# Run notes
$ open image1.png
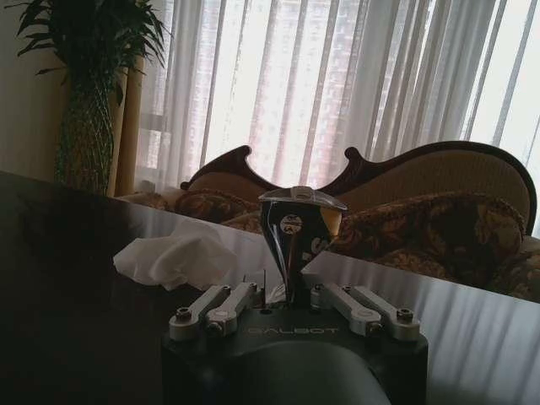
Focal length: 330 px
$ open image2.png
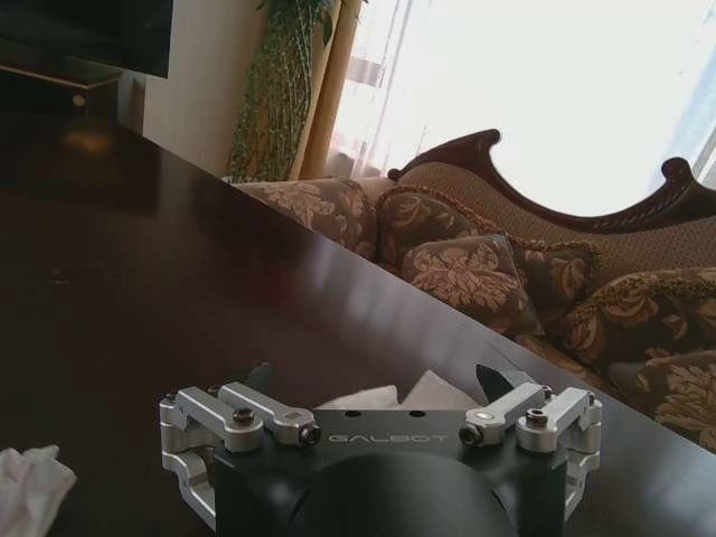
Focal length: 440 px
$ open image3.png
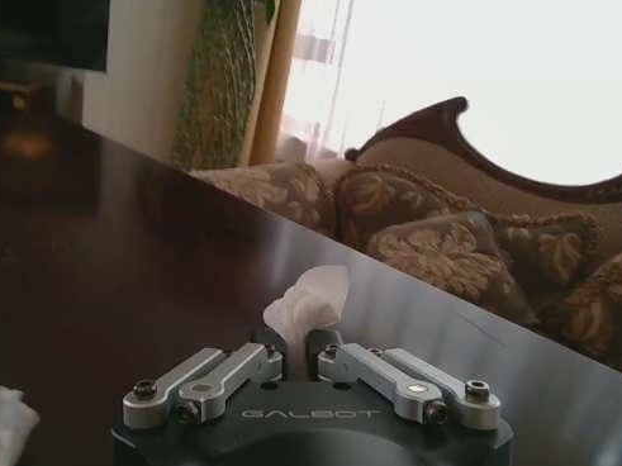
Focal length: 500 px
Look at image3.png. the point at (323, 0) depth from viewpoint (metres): 2.42
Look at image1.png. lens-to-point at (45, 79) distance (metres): 2.35
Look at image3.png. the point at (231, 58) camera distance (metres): 1.95
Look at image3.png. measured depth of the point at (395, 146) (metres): 1.65
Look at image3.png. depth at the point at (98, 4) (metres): 1.99
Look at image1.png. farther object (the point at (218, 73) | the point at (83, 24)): point at (218, 73)
